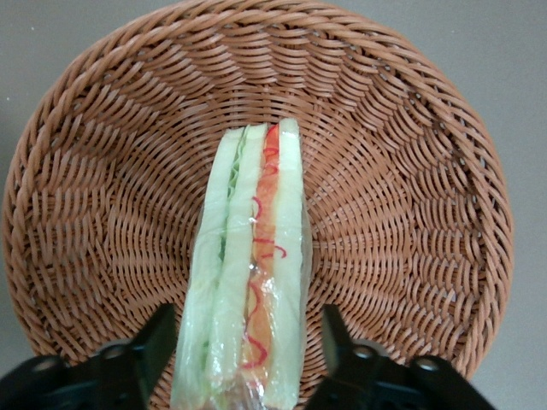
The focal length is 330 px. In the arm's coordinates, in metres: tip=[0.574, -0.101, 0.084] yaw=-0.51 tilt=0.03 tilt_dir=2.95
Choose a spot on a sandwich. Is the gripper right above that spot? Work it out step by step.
Sandwich: at (250, 273)
Going straight down, the gripper lands at: (251, 315)
Offset right in the image ~ 0.001 m
Offset up in the image ~ 0.028 m
Image right, in the arm's axes = (cos(yaw), sin(yaw)) = (cos(-0.51), sin(-0.51)) = (0.873, -0.488)
Image up, in the arm's axes = (-sin(yaw), cos(yaw)) = (0.488, 0.873)
Move = offset right * image right + offset up * image up = 0.001 * (0.873, -0.488) + 0.028 * (0.488, 0.873) = (0.015, 0.024) m
New position = tip + move = (0.574, -0.101) + (0.015, 0.024) = (0.589, -0.077) m
Length of the move = sqrt(0.015**2 + 0.024**2) = 0.028 m
Lined up (within 0.02 m)? 0.028 >= 0.02, so no
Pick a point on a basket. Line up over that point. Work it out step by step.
Basket: at (410, 171)
Going straight down, the gripper lands at: (251, 315)
Offset right in the image ~ 0.097 m
Offset up in the image ~ 0.067 m
Image right, in the arm's axes = (cos(yaw), sin(yaw)) = (cos(-0.51), sin(-0.51)) = (0.873, -0.488)
Image up, in the arm's axes = (-sin(yaw), cos(yaw)) = (0.488, 0.873)
Move = offset right * image right + offset up * image up = 0.097 * (0.873, -0.488) + 0.067 * (0.488, 0.873) = (0.117, 0.011) m
New position = tip + move = (0.574, -0.101) + (0.117, 0.011) = (0.691, -0.090) m
Length of the move = sqrt(0.117**2 + 0.011**2) = 0.118 m
Lined up before the move (within 0.02 m)? 0.118 >= 0.02, so no
